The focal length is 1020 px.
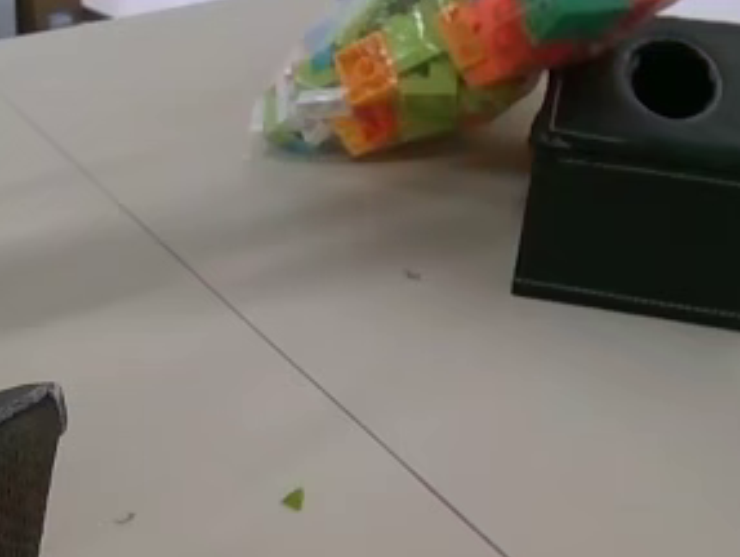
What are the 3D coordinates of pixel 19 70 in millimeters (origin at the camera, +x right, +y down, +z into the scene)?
(-246, -145, 706)

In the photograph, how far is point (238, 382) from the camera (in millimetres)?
442

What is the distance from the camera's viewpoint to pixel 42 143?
2.028 feet

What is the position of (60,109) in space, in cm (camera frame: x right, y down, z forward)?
(-20.2, -11.0, 65.9)

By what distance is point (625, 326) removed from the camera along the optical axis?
51.2 cm

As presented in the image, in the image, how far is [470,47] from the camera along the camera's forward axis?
53.7 cm

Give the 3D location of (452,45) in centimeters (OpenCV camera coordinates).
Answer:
(4.1, -11.9, 54.4)

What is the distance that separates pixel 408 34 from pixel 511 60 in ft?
0.206

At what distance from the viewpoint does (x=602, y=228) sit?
0.495 m

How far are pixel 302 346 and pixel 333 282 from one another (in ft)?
0.184

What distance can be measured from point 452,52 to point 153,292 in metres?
0.200

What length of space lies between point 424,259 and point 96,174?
20.0 cm

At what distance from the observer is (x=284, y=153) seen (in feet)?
2.047

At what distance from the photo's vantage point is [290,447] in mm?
412

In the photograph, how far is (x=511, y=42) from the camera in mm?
522

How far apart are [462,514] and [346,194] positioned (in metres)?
0.246

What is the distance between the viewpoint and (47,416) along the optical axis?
93mm

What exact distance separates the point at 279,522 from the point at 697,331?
24.8 centimetres
